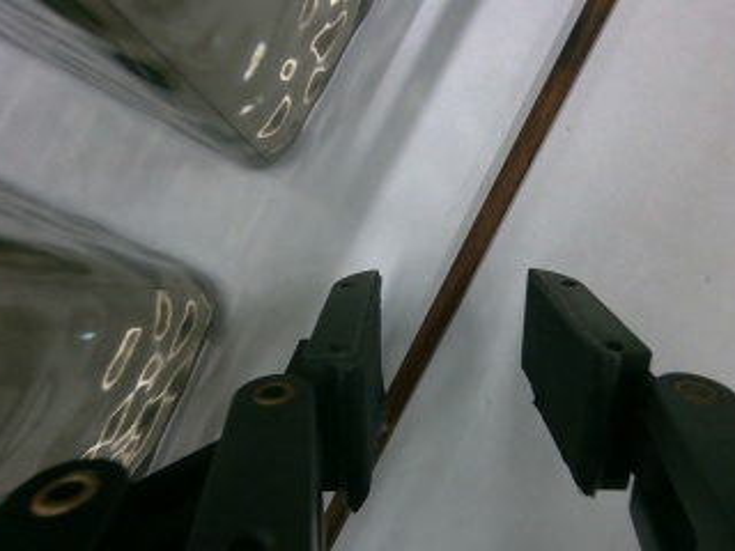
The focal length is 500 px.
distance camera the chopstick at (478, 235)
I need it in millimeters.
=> Somewhere near 121 millimeters.
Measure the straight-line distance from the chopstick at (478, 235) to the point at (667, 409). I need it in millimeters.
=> Somewhere around 68 millimeters.
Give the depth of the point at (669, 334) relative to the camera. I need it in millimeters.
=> Looks like 117 millimeters.
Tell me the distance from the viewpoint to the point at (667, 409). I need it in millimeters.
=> Roughly 60 millimeters.
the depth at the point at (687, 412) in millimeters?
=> Looks like 59 millimeters.
